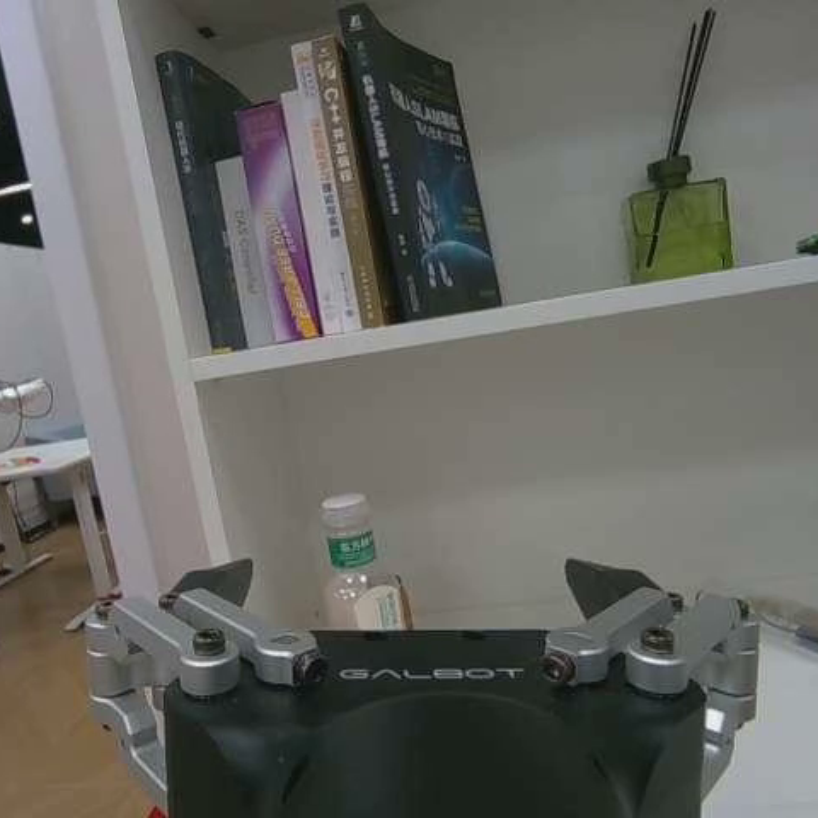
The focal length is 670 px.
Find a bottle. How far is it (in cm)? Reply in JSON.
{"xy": [682, 237], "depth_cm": 66.9}
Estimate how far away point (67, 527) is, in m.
4.924
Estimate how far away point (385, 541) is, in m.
0.773
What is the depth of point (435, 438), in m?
0.774
